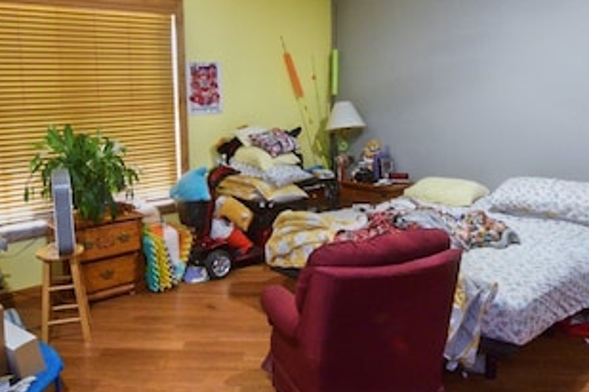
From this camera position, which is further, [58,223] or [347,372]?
[58,223]

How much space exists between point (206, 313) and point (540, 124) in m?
2.82

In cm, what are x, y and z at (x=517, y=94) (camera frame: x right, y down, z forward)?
(171, -80, 411)

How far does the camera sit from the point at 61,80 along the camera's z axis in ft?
12.5

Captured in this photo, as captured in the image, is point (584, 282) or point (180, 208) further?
point (180, 208)

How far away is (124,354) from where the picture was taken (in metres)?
3.07

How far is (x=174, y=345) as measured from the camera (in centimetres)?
318

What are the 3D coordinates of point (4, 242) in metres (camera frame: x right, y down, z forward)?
(-1.91, 0.30, 3.43)

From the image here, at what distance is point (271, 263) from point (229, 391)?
3.33ft

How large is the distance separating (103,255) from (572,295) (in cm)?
293

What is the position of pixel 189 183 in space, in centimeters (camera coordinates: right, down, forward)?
(-86, -11, 426)

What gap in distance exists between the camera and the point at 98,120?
403cm

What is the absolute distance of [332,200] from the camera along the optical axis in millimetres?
4955

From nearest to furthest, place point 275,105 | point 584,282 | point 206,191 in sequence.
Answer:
1. point 584,282
2. point 206,191
3. point 275,105

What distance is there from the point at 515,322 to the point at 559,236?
105 centimetres

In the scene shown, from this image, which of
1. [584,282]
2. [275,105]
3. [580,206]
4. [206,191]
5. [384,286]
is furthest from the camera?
[275,105]

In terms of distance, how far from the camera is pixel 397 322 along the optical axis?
87.3 inches

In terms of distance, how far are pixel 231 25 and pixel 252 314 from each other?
2.54 metres

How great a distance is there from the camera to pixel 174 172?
4.53m

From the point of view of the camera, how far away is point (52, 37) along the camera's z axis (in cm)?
370

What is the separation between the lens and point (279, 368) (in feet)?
8.70

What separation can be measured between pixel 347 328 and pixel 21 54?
2989 millimetres
